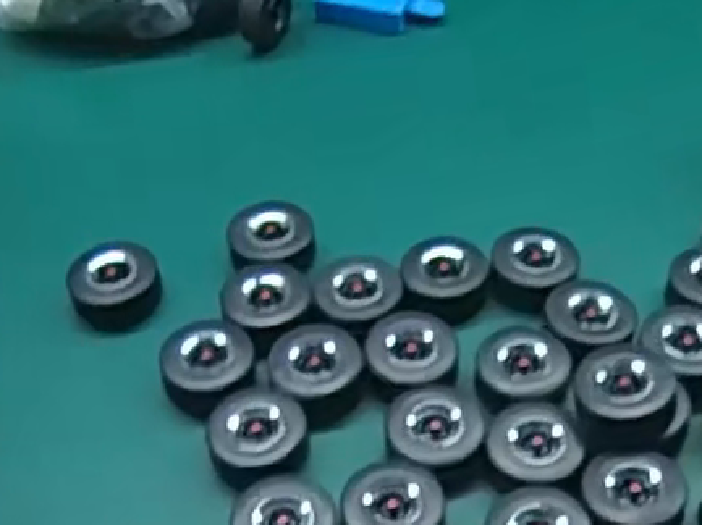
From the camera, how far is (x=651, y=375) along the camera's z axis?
0.423m

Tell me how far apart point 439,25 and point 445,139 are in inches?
3.10

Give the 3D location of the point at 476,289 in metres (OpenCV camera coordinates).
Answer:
(0.053, 0.012, 0.487)

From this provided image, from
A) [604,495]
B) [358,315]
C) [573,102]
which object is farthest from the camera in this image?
[573,102]

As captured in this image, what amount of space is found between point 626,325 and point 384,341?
10.0cm

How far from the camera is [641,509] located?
0.400m

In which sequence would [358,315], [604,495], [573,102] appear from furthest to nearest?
1. [573,102]
2. [358,315]
3. [604,495]

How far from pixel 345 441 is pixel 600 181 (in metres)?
0.205

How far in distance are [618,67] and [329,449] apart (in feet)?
0.925

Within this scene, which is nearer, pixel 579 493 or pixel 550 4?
pixel 579 493

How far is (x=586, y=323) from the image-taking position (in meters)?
0.467

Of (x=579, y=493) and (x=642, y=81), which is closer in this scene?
(x=579, y=493)

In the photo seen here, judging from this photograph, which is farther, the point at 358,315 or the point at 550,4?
the point at 550,4

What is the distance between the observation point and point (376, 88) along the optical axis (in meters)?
0.610

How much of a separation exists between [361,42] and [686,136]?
0.179 meters

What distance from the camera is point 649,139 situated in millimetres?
579

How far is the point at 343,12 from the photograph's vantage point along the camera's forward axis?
0.630m

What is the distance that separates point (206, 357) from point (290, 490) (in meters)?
0.072

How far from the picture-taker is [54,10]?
60.4 cm

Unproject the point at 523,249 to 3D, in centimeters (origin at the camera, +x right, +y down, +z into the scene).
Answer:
(7.4, -0.6, 49.3)

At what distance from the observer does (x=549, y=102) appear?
0.602 meters

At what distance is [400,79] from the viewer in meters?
0.614

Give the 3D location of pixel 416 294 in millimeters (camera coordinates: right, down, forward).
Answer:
(28, 14, 482)
